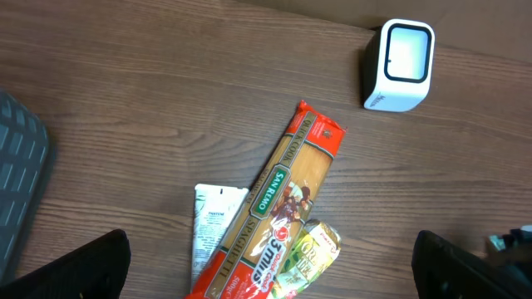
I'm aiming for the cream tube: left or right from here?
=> Left.
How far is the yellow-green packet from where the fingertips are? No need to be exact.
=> About 27 centimeters.
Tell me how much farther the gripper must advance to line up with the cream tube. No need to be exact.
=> About 23 centimeters.
